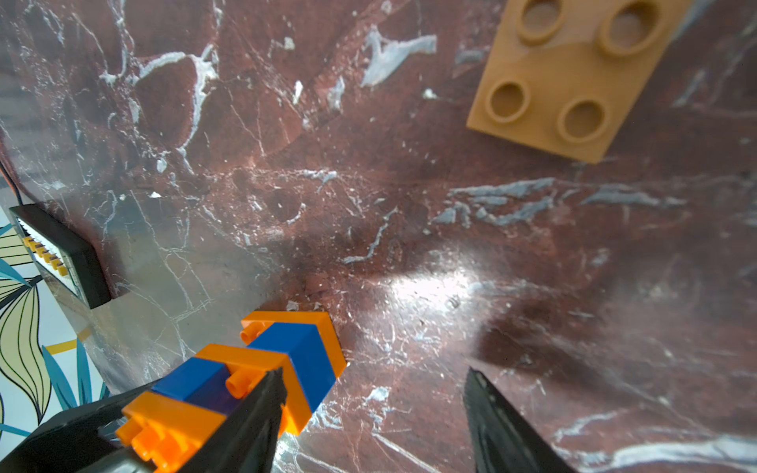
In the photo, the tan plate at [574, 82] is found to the right of the gripper.
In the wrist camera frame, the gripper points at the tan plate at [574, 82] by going up.
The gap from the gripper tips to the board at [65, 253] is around 33.9 centimeters.
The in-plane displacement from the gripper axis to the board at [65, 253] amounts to 29.8 centimeters left and 4.4 centimeters down.
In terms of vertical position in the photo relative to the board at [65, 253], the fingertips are further down.
